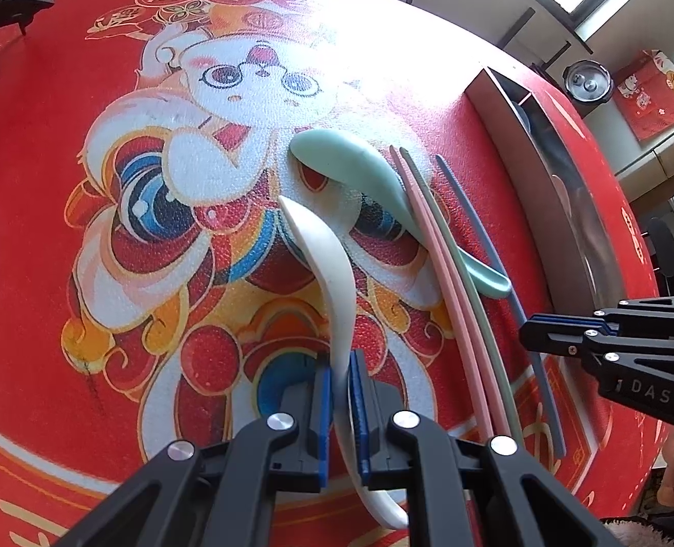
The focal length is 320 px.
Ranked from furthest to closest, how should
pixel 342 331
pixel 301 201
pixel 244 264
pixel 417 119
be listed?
pixel 417 119 > pixel 301 201 > pixel 244 264 > pixel 342 331

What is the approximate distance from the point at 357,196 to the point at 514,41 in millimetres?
1607

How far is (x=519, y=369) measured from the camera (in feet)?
0.552

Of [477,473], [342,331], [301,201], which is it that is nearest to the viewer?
[477,473]

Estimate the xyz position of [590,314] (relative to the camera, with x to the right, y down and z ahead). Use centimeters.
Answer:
(17.6, 2.7, 16.6)

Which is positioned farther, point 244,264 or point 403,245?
point 403,245

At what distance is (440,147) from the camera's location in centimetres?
21.5

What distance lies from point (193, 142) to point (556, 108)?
0.630 metres

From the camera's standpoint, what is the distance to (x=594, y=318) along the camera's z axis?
0.438ft

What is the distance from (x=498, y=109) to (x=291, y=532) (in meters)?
0.338

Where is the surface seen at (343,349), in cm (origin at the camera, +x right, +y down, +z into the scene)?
(0.2, 2.7, 11.0)

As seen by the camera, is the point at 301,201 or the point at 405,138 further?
the point at 405,138

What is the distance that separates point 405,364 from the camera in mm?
143

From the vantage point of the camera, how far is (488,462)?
6.0cm

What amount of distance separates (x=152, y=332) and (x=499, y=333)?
184 mm

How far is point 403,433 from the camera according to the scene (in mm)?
71

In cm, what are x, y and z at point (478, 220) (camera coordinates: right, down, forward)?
(9.0, -3.4, 18.6)

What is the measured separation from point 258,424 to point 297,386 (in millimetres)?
24

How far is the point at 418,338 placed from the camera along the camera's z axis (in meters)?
0.151

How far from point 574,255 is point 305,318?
192mm

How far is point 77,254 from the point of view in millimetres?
105

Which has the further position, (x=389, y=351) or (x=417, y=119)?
(x=417, y=119)

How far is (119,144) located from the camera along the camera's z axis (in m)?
0.129
